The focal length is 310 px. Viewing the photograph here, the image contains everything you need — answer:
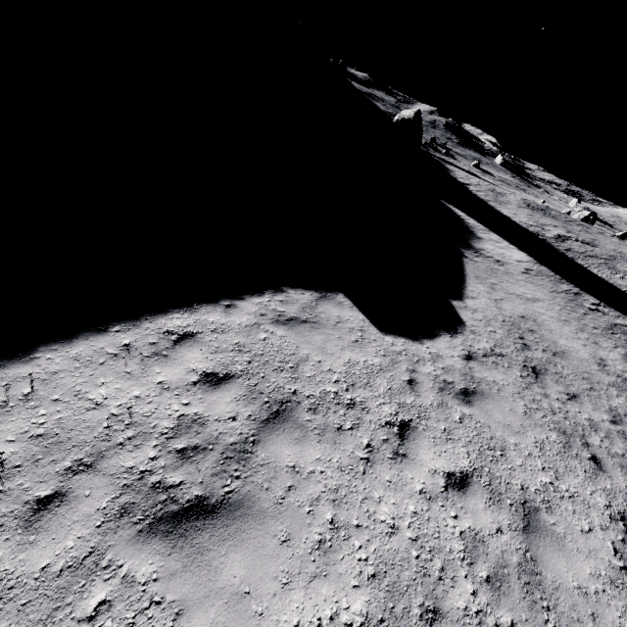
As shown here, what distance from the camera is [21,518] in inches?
118

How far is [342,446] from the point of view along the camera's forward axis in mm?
4742

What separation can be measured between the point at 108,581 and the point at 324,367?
405cm

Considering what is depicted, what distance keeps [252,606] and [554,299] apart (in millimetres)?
16955

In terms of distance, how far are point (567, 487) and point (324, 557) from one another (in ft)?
16.0

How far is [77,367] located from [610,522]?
8.80 metres

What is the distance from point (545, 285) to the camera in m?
15.8

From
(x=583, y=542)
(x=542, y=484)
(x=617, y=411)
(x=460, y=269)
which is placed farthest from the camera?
(x=460, y=269)

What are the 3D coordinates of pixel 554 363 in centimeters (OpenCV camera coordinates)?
(738, 154, 959)

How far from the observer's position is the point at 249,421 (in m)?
4.57

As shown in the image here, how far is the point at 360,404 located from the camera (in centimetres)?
556

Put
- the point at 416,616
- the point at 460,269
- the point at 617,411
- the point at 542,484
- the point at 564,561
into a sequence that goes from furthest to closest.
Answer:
the point at 460,269, the point at 617,411, the point at 542,484, the point at 564,561, the point at 416,616

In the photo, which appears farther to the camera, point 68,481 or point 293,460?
point 293,460

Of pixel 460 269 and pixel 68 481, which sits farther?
pixel 460 269

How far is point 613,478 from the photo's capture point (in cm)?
622

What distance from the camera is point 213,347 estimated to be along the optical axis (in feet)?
18.1

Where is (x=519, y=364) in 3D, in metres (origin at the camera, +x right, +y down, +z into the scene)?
(5.79, 1.44, 8.80)

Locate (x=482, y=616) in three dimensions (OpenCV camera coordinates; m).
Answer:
(1.90, 3.42, 3.53)

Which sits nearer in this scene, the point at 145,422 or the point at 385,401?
the point at 145,422

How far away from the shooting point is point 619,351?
1212cm

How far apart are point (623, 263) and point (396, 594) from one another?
95.8ft

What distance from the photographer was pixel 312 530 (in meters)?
3.70

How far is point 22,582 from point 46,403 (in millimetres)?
1917
